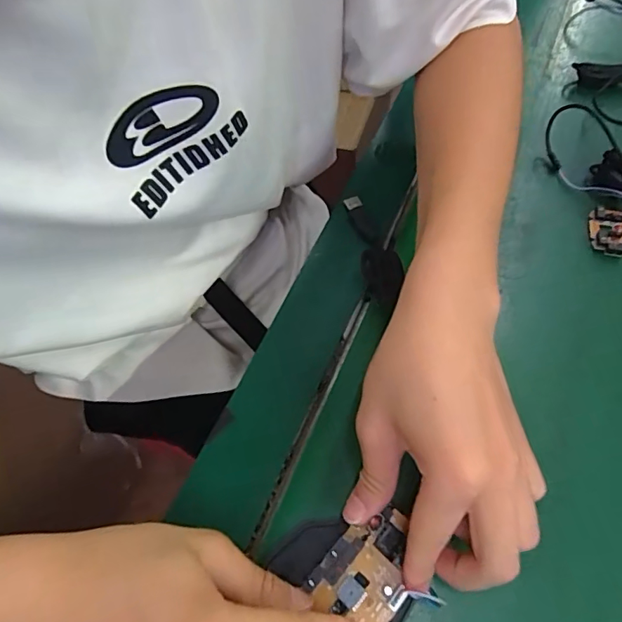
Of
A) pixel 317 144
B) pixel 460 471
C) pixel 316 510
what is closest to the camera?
pixel 460 471

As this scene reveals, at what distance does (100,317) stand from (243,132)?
167 mm

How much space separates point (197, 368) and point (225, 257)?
0.11 metres

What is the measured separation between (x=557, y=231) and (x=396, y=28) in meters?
0.21

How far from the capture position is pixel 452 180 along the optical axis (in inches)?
10.71

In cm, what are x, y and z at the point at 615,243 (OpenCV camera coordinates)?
(23.7, -5.2, 35.6)

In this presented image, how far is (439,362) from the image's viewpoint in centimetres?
22.6

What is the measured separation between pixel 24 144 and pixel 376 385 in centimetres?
19.2

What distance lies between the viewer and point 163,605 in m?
0.20

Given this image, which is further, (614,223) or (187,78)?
(614,223)

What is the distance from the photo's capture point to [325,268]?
37.8 cm

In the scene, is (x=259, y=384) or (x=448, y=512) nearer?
(x=448, y=512)

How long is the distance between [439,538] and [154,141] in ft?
0.81

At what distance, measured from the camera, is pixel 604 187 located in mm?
384

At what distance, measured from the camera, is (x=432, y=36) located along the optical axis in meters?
0.30

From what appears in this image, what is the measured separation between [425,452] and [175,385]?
0.30 m

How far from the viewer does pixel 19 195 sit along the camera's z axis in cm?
22.3

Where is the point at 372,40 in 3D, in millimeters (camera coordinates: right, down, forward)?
(40, -173, 304)

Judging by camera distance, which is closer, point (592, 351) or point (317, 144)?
point (592, 351)

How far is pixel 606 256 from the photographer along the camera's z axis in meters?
0.36

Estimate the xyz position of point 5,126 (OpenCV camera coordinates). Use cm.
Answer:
(-12.1, -7.4, 20.4)

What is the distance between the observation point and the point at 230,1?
0.23 m

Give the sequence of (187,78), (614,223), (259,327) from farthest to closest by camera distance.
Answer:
(259,327)
(614,223)
(187,78)
